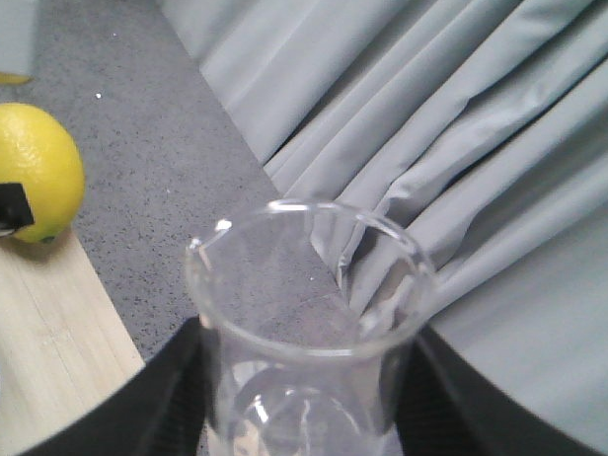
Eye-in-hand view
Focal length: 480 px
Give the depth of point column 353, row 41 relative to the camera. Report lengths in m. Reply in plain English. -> Point column 353, row 41 sits 0.585m from the camera.
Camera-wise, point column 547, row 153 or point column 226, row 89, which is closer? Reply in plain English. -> Between point column 226, row 89 and point column 547, row 153, the nearer to the camera turns out to be point column 547, row 153.
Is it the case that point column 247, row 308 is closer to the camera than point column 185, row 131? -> Yes.
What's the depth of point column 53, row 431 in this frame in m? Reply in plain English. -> The depth of point column 53, row 431 is 0.254m.
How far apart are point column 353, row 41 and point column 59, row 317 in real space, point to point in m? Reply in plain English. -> Point column 59, row 317 lies at a distance from point column 353, row 41 of about 0.453m.
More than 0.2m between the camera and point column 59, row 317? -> Yes.
